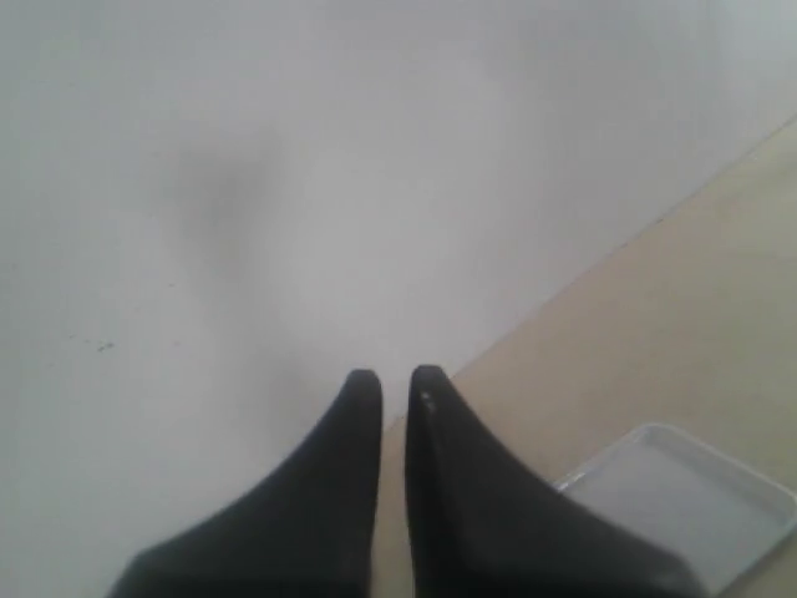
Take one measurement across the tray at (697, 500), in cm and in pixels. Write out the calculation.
Real size ≈ 18.6 cm
Opposite edges: (610, 447), (766, 554)
Size in the image = √((766 - 610)² + (554 - 447)²) = 189 px
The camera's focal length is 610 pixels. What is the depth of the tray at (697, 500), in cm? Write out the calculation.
Depth = focal length · real size / size in the image = 610 · 18.6 / 189 = 60.0 cm
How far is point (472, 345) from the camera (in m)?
0.947
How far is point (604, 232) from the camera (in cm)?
104.1
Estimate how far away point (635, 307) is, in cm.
91.9
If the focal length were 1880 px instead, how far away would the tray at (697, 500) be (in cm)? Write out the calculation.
Depth = focal length · real size / size in the image = 1880 · 18.6 / 189 = 185.0 cm
